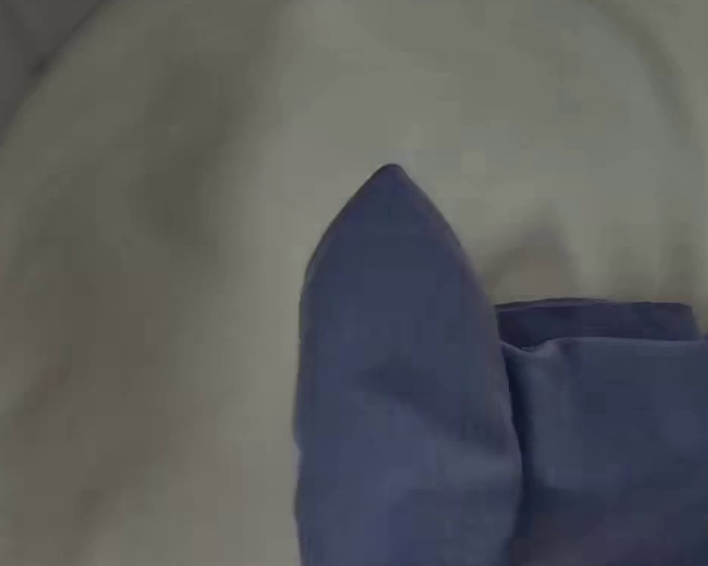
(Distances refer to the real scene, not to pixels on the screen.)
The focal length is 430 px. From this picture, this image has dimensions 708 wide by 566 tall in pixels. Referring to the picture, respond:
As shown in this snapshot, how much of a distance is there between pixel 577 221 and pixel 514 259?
0.034 m

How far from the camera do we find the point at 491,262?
5.89 inches

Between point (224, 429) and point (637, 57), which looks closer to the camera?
point (224, 429)

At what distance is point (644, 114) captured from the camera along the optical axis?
18.7 centimetres

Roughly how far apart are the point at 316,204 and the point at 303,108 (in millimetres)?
58

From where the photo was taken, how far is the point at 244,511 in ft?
0.386

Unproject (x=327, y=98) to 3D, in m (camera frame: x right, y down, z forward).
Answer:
(-0.014, -0.088, 0.196)

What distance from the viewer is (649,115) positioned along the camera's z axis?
7.35 inches

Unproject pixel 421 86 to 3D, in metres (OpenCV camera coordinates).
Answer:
(0.029, -0.095, 0.196)

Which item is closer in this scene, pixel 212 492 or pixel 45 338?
pixel 212 492

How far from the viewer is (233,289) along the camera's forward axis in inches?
6.05

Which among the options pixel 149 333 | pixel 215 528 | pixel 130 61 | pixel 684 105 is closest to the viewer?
pixel 215 528

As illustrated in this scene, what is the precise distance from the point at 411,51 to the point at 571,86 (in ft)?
0.272

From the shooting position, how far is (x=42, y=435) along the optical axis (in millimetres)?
137

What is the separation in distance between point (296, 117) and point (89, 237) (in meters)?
0.105

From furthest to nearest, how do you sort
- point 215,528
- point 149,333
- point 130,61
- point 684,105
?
point 130,61
point 684,105
point 149,333
point 215,528

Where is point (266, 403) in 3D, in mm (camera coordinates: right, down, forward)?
(-29, 37, 133)

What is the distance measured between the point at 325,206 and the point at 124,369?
0.315 feet

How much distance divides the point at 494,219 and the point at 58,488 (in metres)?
0.193

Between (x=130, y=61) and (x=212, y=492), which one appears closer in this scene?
(x=212, y=492)

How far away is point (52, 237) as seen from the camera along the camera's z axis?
0.181 m

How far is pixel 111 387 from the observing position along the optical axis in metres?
0.142

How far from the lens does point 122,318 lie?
0.155 metres
